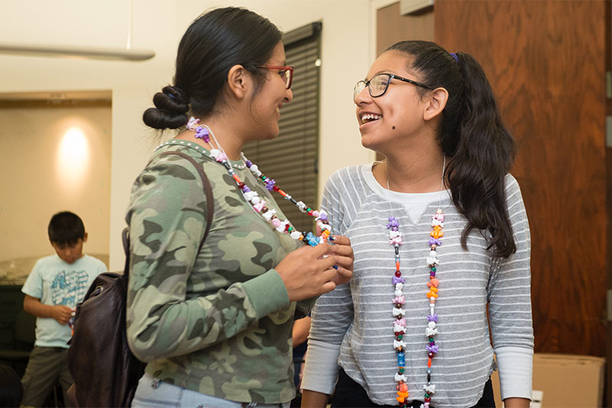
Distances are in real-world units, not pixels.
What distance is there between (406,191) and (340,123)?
8.87ft

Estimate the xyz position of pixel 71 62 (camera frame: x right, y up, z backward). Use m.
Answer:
(-2.25, 1.36, -6.06)

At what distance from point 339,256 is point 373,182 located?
0.38 m

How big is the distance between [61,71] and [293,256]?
18.1 feet

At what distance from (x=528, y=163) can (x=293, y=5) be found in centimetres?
265

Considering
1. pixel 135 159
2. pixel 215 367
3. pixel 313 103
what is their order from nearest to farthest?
pixel 215 367 < pixel 313 103 < pixel 135 159

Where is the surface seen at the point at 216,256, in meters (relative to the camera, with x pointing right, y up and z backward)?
(-0.17, -0.10, -1.22)

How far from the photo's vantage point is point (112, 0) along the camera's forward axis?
231 inches

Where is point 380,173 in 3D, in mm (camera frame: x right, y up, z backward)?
(210, 86, -1778)

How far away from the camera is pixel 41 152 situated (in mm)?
6367

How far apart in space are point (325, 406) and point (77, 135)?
214 inches

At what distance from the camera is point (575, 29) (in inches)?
107

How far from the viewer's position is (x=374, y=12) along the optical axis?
13.6 ft

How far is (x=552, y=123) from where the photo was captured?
276 centimetres

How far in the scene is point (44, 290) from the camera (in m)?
4.52

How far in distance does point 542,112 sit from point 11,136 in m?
5.35

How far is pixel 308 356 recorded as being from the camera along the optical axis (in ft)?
5.59

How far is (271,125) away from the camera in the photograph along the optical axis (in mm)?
1499

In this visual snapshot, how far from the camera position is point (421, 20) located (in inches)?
146

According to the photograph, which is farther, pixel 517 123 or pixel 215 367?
pixel 517 123

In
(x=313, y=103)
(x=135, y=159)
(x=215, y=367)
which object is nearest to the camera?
(x=215, y=367)

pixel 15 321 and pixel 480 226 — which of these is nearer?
pixel 480 226

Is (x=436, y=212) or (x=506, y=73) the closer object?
(x=436, y=212)
